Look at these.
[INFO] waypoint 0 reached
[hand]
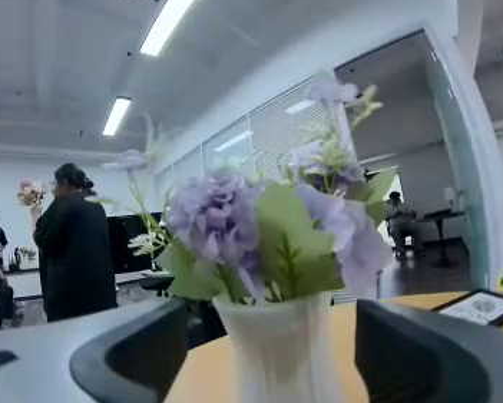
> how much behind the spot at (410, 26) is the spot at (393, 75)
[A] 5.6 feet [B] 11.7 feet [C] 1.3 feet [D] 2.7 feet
A
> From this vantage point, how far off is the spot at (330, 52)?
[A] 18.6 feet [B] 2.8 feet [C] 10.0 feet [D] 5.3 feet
D
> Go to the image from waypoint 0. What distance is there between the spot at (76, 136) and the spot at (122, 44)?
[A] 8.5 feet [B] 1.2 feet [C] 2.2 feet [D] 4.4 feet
A
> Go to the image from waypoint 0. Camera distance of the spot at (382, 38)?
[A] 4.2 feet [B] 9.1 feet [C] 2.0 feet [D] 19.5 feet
A
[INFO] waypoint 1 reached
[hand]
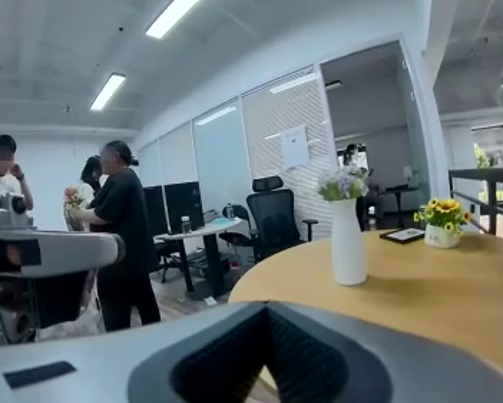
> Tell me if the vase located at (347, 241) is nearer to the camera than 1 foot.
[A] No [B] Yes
A
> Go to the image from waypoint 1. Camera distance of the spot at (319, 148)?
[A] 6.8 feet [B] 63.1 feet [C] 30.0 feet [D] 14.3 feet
A
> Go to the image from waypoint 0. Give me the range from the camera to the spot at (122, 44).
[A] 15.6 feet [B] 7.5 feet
B
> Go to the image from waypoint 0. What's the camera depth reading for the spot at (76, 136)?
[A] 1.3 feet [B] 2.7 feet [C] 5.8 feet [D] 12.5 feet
D
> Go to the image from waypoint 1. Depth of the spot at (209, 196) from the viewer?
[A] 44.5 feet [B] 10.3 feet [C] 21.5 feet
B
